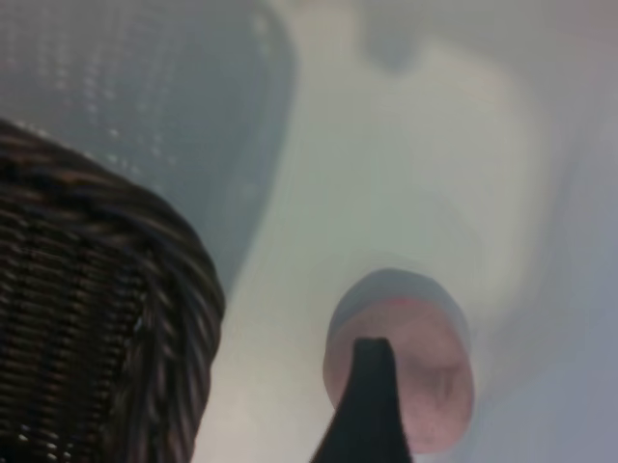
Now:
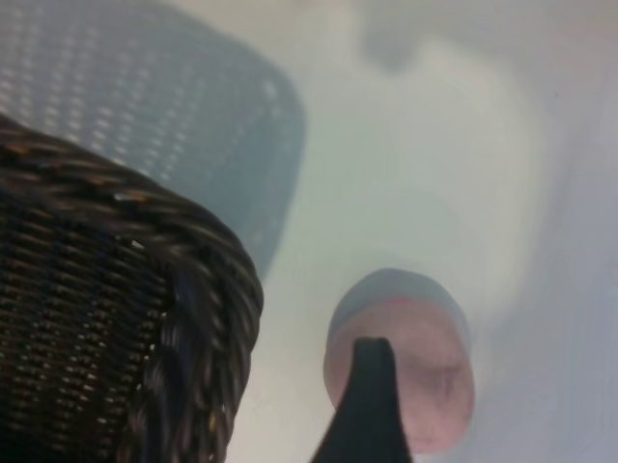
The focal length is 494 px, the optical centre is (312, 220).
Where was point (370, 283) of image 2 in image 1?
[369, 283]
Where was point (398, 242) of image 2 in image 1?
[397, 242]
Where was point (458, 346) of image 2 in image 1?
[457, 346]
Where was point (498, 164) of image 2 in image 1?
[498, 164]
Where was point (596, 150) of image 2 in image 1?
[595, 151]
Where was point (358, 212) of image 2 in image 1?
[358, 212]
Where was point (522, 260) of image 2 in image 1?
[522, 260]
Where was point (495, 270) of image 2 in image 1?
[495, 270]
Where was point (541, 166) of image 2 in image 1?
[540, 166]
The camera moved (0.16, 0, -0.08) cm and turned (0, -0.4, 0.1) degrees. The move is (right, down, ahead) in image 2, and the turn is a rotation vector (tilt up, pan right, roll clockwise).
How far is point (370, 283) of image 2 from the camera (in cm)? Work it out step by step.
Match in image 1: (369, 283)
Lens distortion: small
Without the rotation = (369, 283) rotated by (0, 0.4, -0.1) degrees = (373, 283)
Shift in x = 373 - 370 = 3 px, too small to triangulate
Estimated depth ≈ 24.1 cm
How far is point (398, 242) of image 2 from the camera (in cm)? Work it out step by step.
Match in image 1: (397, 242)
Lens distortion: small
Without the rotation = (397, 242) rotated by (0, 0.4, -0.1) degrees = (401, 242)
Shift in x = 401 - 398 = 3 px, too small to triangulate
Estimated depth ≈ 24.0 cm
